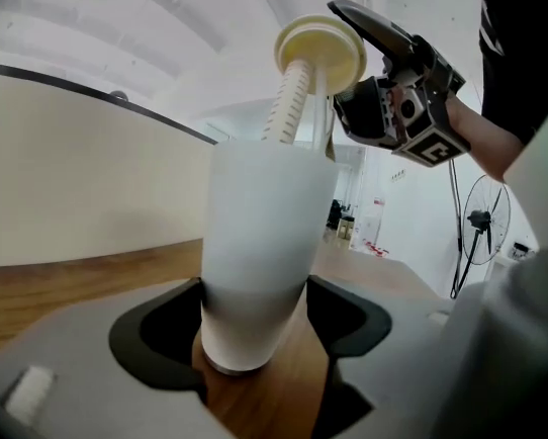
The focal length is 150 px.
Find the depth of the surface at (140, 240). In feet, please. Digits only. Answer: 0.8
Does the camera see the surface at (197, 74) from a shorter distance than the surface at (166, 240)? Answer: No.
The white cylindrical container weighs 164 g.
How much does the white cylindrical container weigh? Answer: The white cylindrical container weighs 164 g.
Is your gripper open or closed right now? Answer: Your gripper is partly open, with its two black fingers spread apart.
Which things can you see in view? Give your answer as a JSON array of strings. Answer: ["white cylindrical container", "pale yellow round piece", "tube with markings", "black gripper fingers", "black handheld device", "person's arm", "fan", "wooden surface"]
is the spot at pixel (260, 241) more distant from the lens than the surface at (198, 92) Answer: No.
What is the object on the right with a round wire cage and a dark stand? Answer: It is an electric fan.
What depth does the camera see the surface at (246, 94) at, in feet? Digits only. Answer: 6.1
